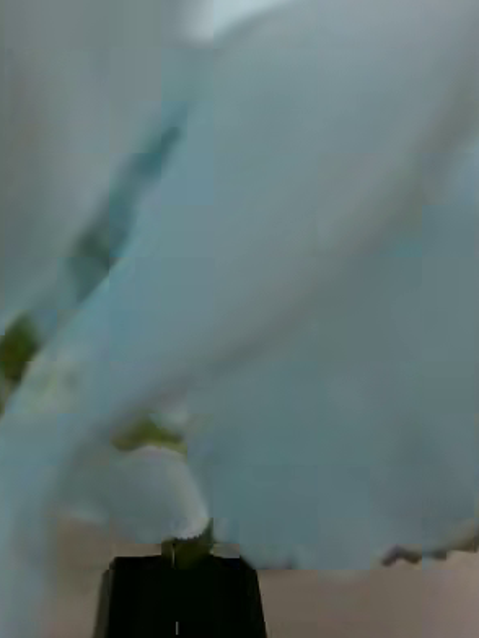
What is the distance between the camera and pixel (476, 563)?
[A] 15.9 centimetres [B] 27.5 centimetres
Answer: A
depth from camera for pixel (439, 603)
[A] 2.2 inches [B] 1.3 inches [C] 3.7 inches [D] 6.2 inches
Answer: D
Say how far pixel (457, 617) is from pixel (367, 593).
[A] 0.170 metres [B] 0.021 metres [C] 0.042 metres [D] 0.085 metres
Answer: B
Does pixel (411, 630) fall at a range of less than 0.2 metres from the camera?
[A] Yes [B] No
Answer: A
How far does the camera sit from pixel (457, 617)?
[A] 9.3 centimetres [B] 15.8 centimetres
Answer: B
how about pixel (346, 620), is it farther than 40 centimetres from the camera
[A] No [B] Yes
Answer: A
